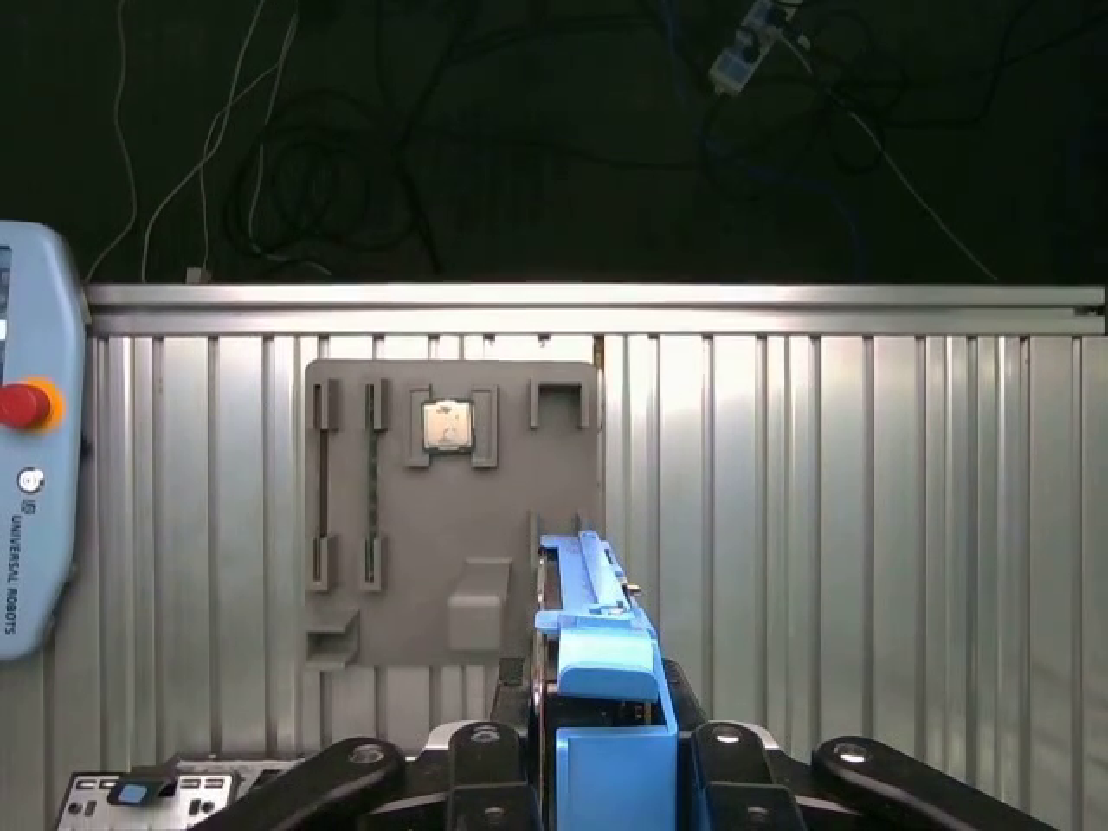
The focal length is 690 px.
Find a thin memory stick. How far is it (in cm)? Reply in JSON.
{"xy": [373, 490], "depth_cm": 47.9}
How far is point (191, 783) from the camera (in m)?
0.366
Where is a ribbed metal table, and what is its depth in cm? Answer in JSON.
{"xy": [866, 521], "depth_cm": 50.1}
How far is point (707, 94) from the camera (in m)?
1.314
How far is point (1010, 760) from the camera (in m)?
0.503
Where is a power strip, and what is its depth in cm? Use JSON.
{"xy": [753, 37], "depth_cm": 131.2}
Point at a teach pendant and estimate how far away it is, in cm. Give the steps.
Location: (33, 502)
Endpoints: (43, 227), (43, 641)
Size in the image = 641 - 227 = 414 px
True size ≈ 27.9 cm
Depth = focal length × true size / size in the image = 690 × 27.9 / 414 = 46.5 cm
